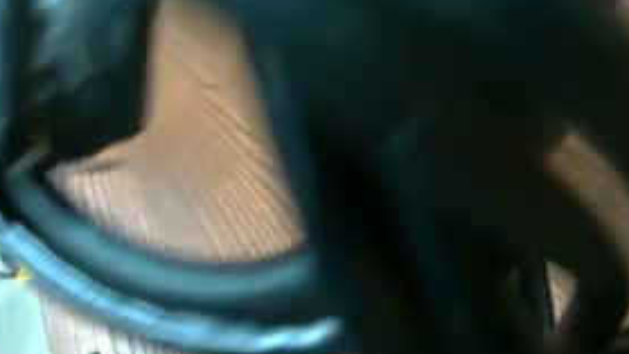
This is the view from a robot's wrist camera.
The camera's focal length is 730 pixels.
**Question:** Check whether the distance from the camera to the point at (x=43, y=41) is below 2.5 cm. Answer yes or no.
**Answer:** No

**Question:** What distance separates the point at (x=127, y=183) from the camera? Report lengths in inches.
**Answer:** Somewhere near 28.7 in.

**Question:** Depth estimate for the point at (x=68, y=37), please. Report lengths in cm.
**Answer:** Its depth is about 5.6 cm.

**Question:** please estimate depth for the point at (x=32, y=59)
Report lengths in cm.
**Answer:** I'd say 5.6 cm.

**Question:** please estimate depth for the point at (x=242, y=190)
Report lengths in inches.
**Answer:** The depth is 24.4 in.

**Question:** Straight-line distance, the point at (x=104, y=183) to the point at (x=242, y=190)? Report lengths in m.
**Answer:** They're about 0.206 m apart.

